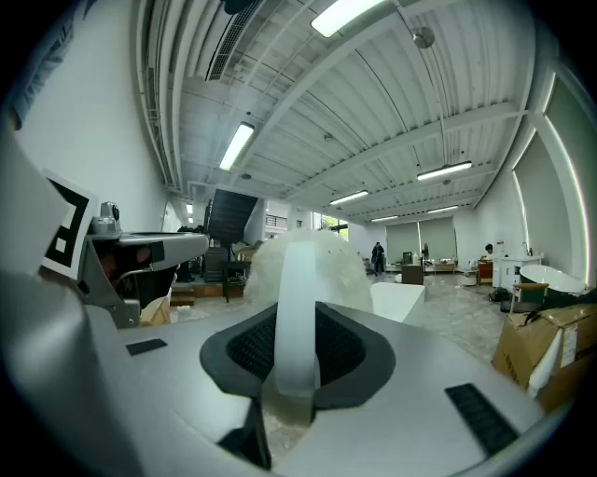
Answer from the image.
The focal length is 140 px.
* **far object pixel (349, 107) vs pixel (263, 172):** pixel (263, 172)
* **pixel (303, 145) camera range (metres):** 2.25
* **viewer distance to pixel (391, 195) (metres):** 3.60
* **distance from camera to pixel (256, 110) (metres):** 1.49
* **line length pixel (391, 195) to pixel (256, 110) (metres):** 3.89
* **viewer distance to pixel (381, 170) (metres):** 2.79
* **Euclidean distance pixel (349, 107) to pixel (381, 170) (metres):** 1.81
